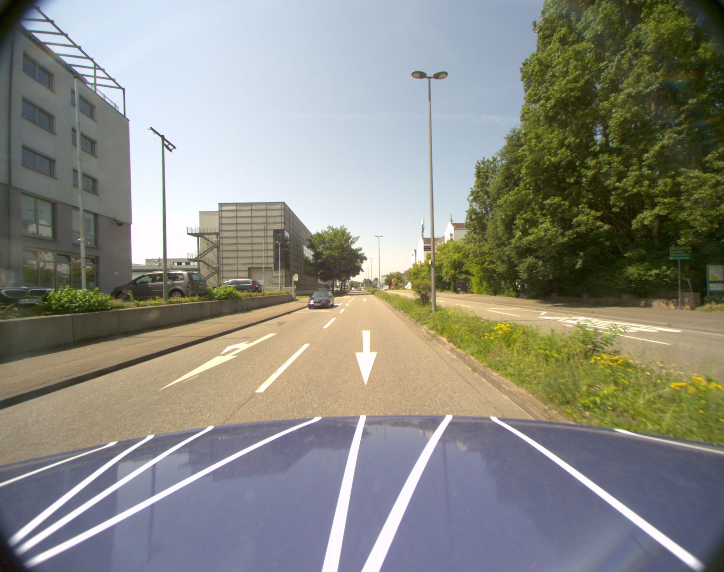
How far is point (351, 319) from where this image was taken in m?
13.4

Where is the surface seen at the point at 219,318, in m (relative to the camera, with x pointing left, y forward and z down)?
(7.81, 13.76, 1.59)

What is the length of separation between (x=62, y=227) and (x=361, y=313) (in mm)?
21317

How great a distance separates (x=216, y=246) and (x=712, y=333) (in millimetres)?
50572

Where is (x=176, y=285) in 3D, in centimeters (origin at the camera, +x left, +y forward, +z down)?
(950, 1292, -20)

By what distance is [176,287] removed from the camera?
42.2 ft

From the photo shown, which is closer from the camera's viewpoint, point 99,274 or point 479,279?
point 99,274

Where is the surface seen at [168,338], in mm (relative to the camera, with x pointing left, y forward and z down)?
(6548, 8551, 1668)

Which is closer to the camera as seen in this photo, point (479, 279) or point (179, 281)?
point (179, 281)

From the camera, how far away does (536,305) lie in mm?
18413

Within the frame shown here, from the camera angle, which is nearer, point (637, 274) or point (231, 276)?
point (637, 274)

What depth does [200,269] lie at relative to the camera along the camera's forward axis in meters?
45.6

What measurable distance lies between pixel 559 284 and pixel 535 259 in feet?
9.06

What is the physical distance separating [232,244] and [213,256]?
23.5 ft

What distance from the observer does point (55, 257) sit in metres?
17.1

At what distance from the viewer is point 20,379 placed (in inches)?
190

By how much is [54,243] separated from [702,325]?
34.3 metres

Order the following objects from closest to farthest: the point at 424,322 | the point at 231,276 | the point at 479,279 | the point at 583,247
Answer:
1. the point at 424,322
2. the point at 583,247
3. the point at 479,279
4. the point at 231,276

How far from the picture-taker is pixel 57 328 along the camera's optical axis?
6577mm

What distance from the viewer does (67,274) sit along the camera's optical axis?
70.6 ft

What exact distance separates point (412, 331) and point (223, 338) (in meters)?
6.80

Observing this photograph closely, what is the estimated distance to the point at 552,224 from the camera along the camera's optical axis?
1558 centimetres

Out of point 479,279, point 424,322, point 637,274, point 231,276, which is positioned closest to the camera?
point 424,322
